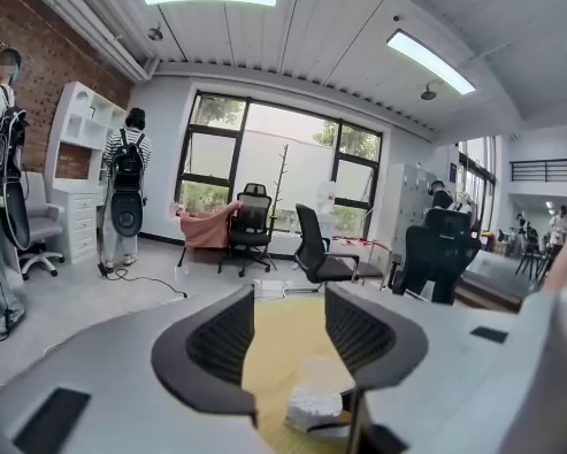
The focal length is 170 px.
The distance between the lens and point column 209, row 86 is 2.2 m.
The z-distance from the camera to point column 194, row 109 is 2.4 m.
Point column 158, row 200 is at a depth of 2.4 m.
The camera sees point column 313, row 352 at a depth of 0.4 m.
